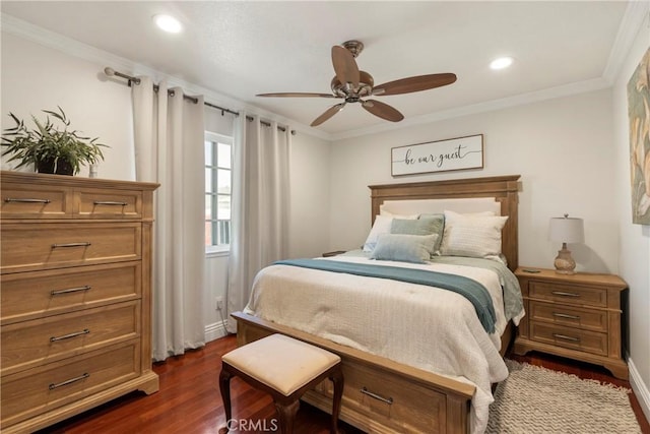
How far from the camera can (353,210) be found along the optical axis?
438 centimetres

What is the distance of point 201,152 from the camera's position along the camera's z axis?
9.53ft

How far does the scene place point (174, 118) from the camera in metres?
2.69

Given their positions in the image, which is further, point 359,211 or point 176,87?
point 359,211

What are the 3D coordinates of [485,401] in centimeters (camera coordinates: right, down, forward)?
(74, 85, 138)

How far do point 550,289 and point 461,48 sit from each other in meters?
2.11

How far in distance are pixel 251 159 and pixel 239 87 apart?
74 centimetres

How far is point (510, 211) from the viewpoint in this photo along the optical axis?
313cm

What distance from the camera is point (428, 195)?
11.9 feet

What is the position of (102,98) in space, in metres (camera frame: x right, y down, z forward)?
(-1.73, -0.92, 2.35)

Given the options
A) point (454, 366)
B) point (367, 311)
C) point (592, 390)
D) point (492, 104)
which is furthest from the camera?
point (492, 104)

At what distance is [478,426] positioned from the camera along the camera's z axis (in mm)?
1400

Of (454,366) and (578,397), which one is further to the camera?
(578,397)

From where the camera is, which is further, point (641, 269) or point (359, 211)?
point (359, 211)

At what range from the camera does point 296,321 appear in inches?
82.4

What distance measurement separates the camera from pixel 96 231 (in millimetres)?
1899

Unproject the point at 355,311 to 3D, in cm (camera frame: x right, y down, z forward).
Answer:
(18, 56, 180)

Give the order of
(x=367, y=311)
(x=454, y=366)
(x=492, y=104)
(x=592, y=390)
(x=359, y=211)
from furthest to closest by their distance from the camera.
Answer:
(x=359, y=211) > (x=492, y=104) > (x=592, y=390) > (x=367, y=311) > (x=454, y=366)

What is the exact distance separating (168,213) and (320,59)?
1.83 meters

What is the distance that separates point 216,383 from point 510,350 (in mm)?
2544

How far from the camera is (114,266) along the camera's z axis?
77.7 inches

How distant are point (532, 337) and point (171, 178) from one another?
347 cm

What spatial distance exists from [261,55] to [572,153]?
2987 millimetres
